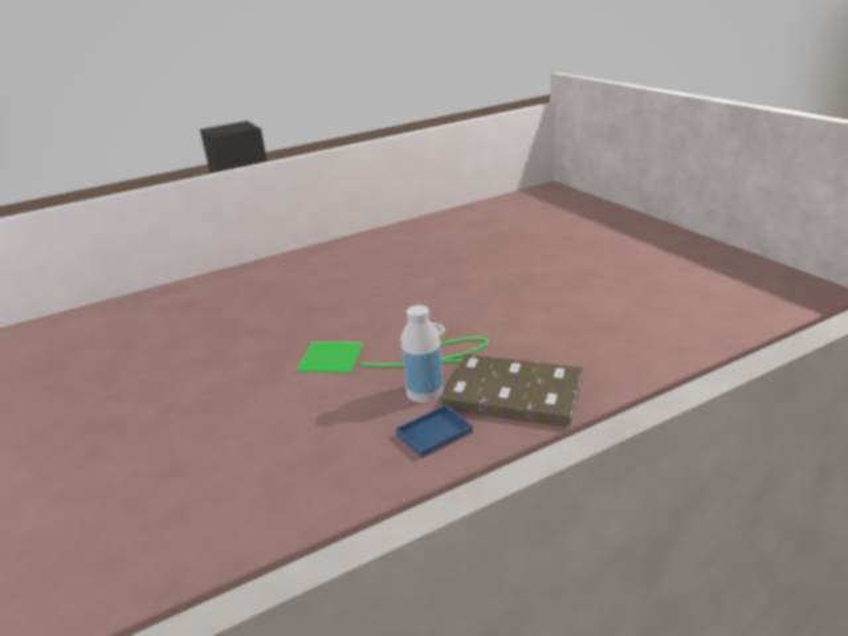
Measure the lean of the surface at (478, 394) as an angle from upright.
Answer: 90°
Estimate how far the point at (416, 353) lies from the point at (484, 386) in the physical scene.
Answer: 11.3cm
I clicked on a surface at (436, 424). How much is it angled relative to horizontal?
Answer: 1°
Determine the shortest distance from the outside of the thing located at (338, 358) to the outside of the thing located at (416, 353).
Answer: 10.7cm
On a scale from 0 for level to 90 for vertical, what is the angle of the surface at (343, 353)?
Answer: 0°
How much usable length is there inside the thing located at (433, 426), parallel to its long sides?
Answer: 8.1cm
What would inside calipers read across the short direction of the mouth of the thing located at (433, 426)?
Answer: 5.9cm
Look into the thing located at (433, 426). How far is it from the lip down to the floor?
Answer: 1.1cm
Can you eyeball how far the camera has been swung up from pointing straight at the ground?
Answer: 61°
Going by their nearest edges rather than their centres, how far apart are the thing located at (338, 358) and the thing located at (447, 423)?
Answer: 17.9cm
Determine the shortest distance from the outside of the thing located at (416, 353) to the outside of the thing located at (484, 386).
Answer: 1.2cm
